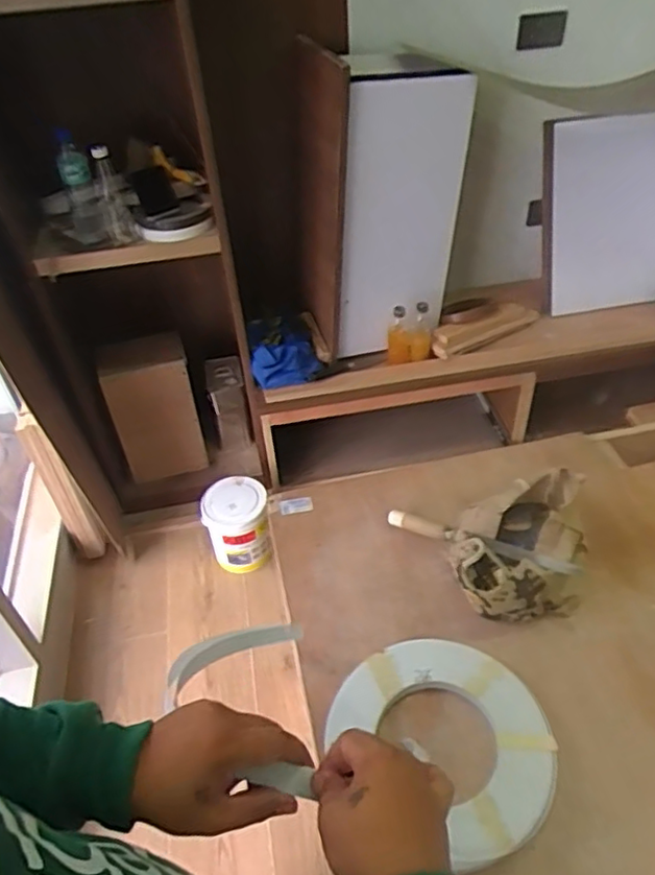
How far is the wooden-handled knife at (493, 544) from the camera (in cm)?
97.8
